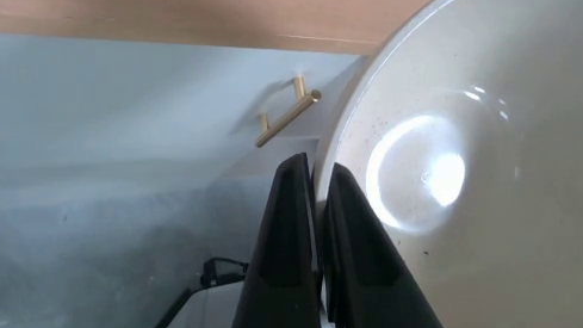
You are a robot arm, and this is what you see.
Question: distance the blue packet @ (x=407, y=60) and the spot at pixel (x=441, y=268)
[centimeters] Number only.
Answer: not in the image

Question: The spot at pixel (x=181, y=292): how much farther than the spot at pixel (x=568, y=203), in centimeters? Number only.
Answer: 66.3

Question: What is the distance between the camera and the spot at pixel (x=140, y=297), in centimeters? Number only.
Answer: 80.2

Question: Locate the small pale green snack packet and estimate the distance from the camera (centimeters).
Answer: not in view

